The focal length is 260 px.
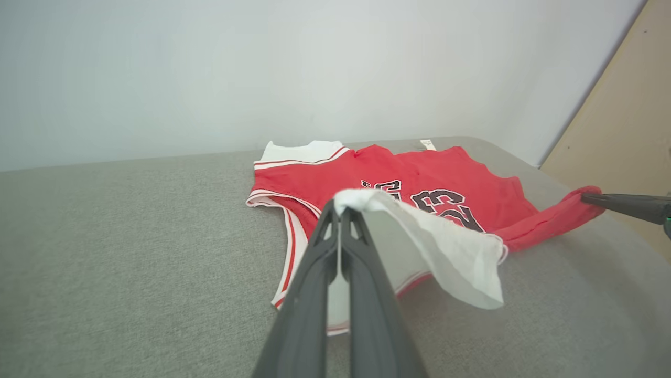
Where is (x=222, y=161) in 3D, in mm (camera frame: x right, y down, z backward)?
(-169, -60, -379)

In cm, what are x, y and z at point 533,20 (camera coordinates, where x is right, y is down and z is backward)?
(55.7, -51.1, -68.2)

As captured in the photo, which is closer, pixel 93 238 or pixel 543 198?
pixel 93 238

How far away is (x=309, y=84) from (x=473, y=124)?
59.1cm

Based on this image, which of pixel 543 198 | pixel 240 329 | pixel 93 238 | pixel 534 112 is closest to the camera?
pixel 240 329

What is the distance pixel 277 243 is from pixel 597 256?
1.497 feet

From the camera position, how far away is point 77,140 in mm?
427

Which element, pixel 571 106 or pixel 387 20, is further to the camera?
pixel 571 106

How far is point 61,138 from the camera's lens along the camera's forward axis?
415 millimetres

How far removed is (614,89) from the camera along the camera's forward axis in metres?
0.87

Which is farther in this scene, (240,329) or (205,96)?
(205,96)

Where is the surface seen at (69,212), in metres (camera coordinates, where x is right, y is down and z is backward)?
(-0.281, 0.011, -0.257)

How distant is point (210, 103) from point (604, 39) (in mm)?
1345

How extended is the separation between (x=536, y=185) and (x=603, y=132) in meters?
0.78

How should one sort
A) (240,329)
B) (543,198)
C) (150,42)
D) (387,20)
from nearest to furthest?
(240,329) → (150,42) → (543,198) → (387,20)

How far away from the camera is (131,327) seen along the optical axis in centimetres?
18.3

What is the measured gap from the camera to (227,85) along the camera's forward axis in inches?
18.92

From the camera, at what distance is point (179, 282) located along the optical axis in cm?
21.4

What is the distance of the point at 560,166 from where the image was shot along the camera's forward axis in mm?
1073

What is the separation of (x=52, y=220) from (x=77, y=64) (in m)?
0.29

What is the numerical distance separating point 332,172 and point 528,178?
445mm

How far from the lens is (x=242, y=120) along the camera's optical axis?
53.0 cm

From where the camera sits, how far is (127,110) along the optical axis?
1.427 feet
